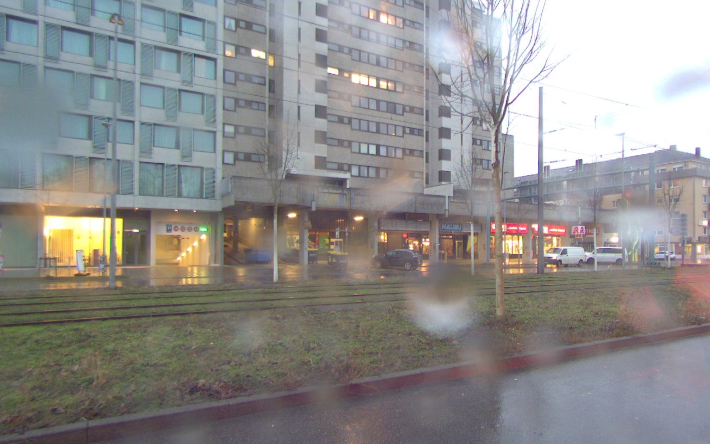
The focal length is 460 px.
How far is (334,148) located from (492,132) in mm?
48273

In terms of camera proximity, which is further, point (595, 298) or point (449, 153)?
point (449, 153)

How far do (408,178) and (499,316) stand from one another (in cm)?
5327

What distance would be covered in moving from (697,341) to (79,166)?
1399 inches

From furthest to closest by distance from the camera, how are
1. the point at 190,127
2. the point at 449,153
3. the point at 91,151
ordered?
the point at 449,153, the point at 190,127, the point at 91,151

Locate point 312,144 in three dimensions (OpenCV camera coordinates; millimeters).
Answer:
(-4680, -8258, 50895)

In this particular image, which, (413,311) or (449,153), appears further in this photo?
(449,153)

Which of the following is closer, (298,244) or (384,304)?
(384,304)

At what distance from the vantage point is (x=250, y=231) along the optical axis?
178 feet

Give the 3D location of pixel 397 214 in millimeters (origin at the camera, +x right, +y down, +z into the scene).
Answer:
(4832, -825, 51907)

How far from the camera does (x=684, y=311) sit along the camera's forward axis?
8708 mm

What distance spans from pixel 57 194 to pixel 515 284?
30501 millimetres

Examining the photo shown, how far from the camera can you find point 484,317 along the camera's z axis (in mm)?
7495

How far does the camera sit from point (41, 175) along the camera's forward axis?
31.3 meters

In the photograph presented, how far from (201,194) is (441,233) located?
96.1 ft

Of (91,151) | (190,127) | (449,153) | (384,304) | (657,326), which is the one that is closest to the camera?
(657,326)

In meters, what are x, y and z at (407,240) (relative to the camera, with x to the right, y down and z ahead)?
(6.11, 2.09, 52.34)

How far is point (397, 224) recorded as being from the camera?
45503 millimetres

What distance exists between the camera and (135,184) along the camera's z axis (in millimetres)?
33630

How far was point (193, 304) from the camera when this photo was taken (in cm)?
936

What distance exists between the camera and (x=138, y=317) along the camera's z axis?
7814 mm

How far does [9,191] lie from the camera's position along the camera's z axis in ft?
98.8

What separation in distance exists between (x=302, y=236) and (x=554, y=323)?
3412 centimetres
